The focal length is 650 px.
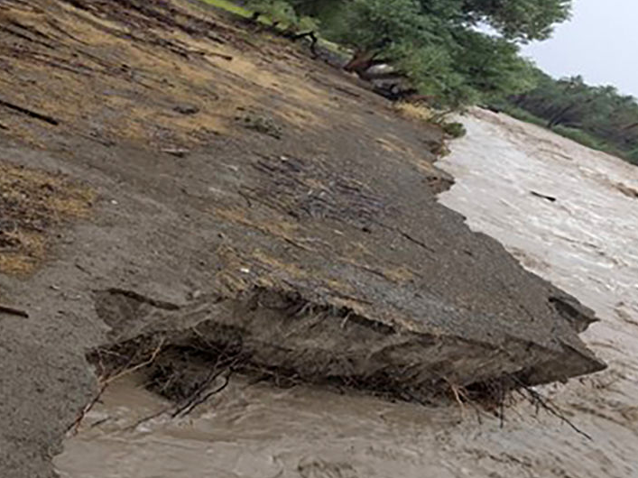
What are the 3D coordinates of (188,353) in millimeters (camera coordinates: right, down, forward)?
(-596, 528, 3109)

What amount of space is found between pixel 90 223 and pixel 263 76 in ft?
28.3

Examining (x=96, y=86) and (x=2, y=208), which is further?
(x=96, y=86)

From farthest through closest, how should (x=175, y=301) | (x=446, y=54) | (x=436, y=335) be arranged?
(x=446, y=54), (x=436, y=335), (x=175, y=301)

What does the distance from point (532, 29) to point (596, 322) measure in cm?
1448

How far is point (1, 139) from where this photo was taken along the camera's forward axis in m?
3.72

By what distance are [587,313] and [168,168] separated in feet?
11.1

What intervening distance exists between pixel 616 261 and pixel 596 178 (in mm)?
14357

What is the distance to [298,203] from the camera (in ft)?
16.1

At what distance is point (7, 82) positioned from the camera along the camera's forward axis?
488cm

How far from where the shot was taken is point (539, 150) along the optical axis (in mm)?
25304

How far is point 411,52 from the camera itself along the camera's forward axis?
57.5ft

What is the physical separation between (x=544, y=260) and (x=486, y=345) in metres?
4.58

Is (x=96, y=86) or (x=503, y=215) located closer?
(x=96, y=86)

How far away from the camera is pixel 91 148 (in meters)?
4.21

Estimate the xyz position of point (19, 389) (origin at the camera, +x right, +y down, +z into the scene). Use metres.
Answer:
(-0.87, 0.44, 2.03)

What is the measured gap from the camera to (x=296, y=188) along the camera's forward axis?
17.5 feet

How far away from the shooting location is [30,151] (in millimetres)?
3718

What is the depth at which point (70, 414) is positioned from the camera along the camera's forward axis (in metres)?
2.02

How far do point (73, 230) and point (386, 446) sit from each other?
1.80m

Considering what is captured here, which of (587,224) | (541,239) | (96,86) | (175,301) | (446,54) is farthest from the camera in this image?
(446,54)

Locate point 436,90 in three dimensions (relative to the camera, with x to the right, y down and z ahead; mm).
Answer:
(3204, -4039, 17303)

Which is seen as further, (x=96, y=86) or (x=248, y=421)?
(x=96, y=86)
